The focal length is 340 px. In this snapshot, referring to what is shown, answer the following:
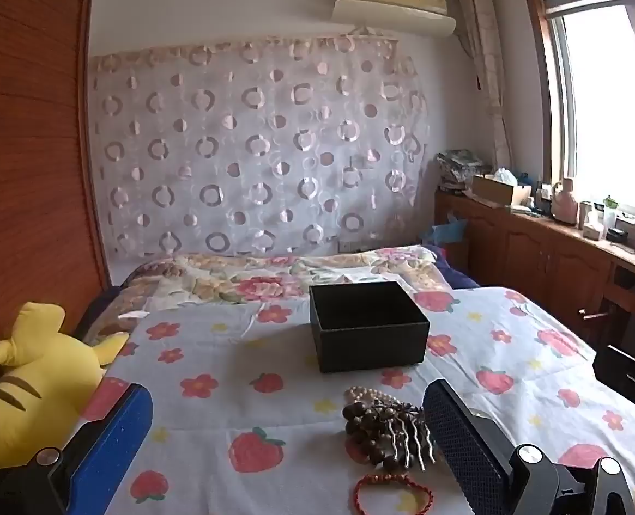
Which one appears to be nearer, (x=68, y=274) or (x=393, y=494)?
(x=393, y=494)

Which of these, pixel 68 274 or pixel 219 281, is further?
pixel 219 281

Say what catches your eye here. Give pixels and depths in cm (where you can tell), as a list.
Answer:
- flowered bedsheet (234,356): 39.5 cm
- yellow plush toy (27,388): 39.7 cm
- red cord bracelet (392,503)
- open black box (368,326)
- folded floral quilt (278,274): 141.1 cm
- wooden wardrobe (16,138)

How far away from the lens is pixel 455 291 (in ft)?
1.889

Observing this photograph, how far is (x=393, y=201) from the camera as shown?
232.2 cm

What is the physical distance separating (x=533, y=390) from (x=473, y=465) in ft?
1.098

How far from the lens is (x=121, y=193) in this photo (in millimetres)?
1962

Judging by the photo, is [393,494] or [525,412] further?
[525,412]

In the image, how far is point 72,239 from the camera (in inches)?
38.06

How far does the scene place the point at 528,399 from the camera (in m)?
0.298

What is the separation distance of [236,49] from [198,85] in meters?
0.346

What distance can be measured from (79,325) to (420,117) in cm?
236.0

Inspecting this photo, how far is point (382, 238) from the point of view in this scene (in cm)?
239.3

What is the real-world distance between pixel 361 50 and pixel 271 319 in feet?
7.144

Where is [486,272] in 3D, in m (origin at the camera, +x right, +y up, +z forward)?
(1.029, -0.070, 1.856)

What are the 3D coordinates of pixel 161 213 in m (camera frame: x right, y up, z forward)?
(-1.032, 0.316, 2.062)

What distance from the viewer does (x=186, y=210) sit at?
2.094 metres

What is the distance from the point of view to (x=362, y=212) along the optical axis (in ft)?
7.599
